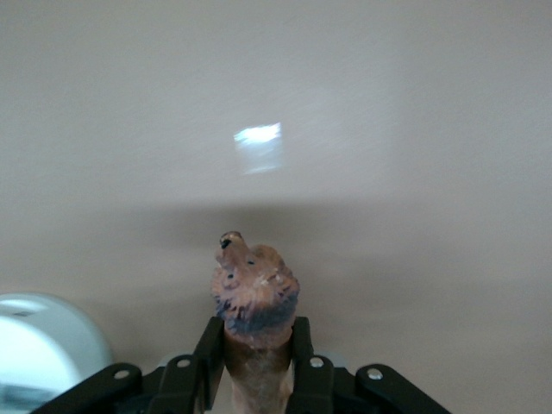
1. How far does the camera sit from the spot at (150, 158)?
22.6 centimetres
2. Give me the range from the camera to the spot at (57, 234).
23.1 centimetres
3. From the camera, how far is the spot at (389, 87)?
22.6 centimetres
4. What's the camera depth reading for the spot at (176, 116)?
22.4 centimetres
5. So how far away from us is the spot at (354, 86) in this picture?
22.5 centimetres
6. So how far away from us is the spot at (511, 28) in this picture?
22.4 centimetres
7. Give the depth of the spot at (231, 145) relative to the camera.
22.7 centimetres
